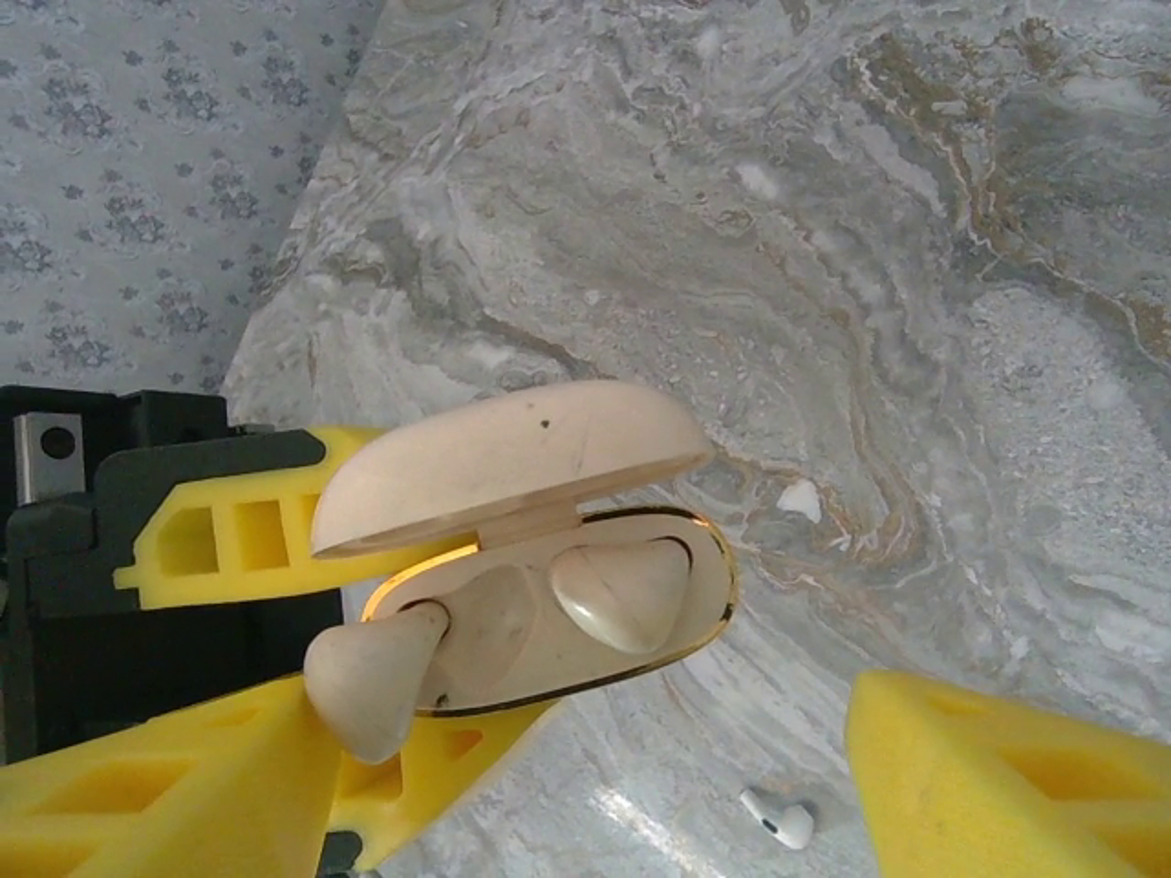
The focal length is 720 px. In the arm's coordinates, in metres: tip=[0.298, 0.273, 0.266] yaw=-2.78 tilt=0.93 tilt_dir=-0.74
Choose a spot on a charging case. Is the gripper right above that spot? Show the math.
Charging case: at (491, 631)
Where the gripper would land: (607, 709)
Error right in the image ≈ -0.012 m
Error up in the image ≈ 0.010 m
Image right, in the arm's axes = (cos(yaw), sin(yaw)) = (cos(-2.78), sin(-2.78)) = (-0.935, -0.354)
Image up, in the arm's axes = (-sin(yaw), cos(yaw)) = (0.354, -0.935)
Move = error right * image right + error up * image up = -0.012 * (-0.935, -0.354) + 0.010 * (0.354, -0.935) = (0.015, -0.005) m
Target = tip + move = (0.298, 0.273) + (0.015, -0.005) = (0.313, 0.268) m
Length of the move = sqrt(0.015^2 + (-0.005)^2) = 0.016 m
Lined up (within 0.02 m)? 0.016 < 0.02, so yes
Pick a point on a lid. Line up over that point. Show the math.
Lid: at (511, 469)
Where the gripper would land: (607, 709)
Error right in the image ≈ 0.001 m
Error up in the image ≈ 0.028 m
Image right, in the arm's axes = (cos(yaw), sin(yaw)) = (cos(-2.78), sin(-2.78)) = (-0.935, -0.354)
Image up, in the arm's axes = (-sin(yaw), cos(yaw)) = (0.354, -0.935)
Move = error right * image right + error up * image up = 0.001 * (-0.935, -0.354) + 0.028 * (0.354, -0.935) = (0.009, -0.027) m
Target = tip + move = (0.298, 0.273) + (0.009, -0.027) = (0.307, 0.246) m
Length of the move = sqrt(0.009^2 + (-0.027)^2) = 0.028 m
Lined up before moving (within 0.02 m)? 0.028 >= 0.02, so no
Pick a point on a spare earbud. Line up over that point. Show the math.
Spare earbud: at (785, 818)
Where the gripper would land: (607, 709)
Error right in the image ≈ -0.056 m (measured parallel to the ground, though from here the point appears right of the landing spot)
Error up in the image ≈ -0.048 m
Image right, in the arm's axes = (cos(yaw), sin(yaw)) = (cos(-2.78), sin(-2.78)) = (-0.935, -0.354)
Image up, in the arm's axes = (-sin(yaw), cos(yaw)) = (0.354, -0.935)
Move = error right * image right + error up * image up = -0.056 * (-0.935, -0.354) + (-0.048) * (0.354, -0.935) = (0.035, 0.065) m
Target = tip + move = (0.298, 0.273) + (0.035, 0.065) = (0.333, 0.338) m
Length of the move = sqrt(0.035^2 + 0.065^2) = 0.074 m
Lined up before moving (within 0.02 m)? 0.074 >= 0.02, so no
